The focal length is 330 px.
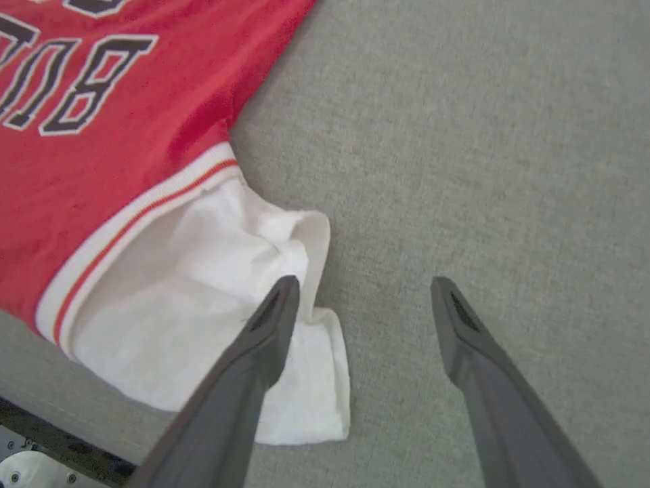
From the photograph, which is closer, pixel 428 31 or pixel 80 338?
pixel 80 338

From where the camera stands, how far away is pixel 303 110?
18.5 centimetres

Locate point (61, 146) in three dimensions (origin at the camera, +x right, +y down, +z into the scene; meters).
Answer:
(-0.140, -0.052, 0.191)

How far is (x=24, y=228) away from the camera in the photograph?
0.177 metres

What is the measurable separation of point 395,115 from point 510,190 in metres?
0.074

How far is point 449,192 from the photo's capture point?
0.546 ft

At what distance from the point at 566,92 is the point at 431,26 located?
0.090 m

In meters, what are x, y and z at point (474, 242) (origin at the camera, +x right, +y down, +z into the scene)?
(0.074, -0.001, 0.159)

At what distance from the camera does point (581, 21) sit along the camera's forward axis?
200 mm

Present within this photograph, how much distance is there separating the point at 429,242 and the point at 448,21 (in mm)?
146

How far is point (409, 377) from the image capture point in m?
0.150

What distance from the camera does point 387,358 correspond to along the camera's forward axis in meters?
0.153

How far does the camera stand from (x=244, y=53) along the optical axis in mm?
193

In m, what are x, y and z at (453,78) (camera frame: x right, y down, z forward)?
(0.074, -0.096, 0.185)

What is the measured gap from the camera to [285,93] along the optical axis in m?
0.188

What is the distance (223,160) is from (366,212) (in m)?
0.074

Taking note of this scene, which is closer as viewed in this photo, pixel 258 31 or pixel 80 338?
pixel 80 338

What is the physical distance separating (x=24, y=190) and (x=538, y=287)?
266 mm

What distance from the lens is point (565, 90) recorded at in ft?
0.587

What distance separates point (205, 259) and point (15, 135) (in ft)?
0.454
